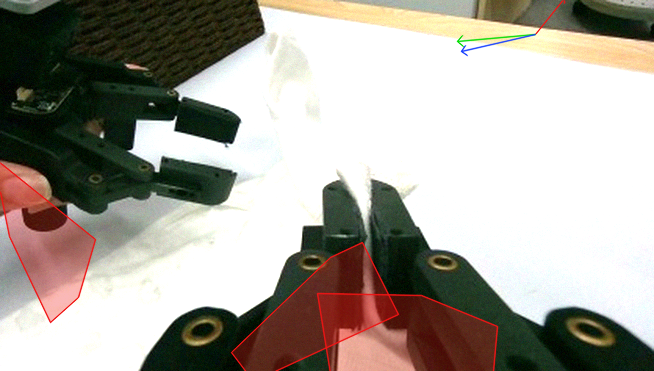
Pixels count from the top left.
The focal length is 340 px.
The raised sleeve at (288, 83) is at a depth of 16.0 centimeters.
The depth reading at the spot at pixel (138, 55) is 33.9 centimeters.
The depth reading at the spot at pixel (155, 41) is 34.5 centimeters.
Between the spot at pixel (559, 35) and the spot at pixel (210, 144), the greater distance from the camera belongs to the spot at pixel (559, 35).
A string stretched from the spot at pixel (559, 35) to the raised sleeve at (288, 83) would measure 34.7 centimeters.
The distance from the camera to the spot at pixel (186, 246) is 21.7 centimeters.
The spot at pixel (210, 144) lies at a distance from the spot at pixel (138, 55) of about 13.8 centimeters.
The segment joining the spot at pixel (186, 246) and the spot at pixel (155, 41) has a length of 24.2 centimeters.
